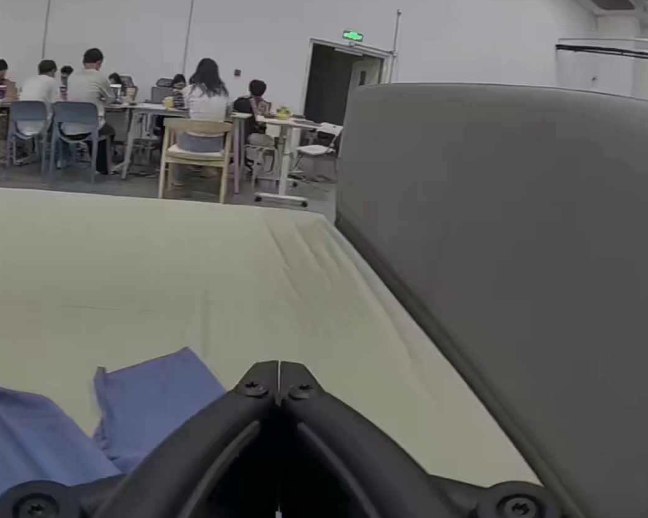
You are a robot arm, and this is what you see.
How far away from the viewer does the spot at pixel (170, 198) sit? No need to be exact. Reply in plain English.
About 2837 millimeters from the camera.

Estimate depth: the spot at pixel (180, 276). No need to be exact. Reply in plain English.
The depth is 746 millimeters.

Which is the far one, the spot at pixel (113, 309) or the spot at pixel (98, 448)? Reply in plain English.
The spot at pixel (113, 309) sits farther back.

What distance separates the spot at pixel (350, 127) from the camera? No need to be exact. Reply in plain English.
1192 millimeters, roughly.

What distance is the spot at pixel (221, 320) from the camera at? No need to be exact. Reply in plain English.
The spot at pixel (221, 320) sits about 633 millimeters away.

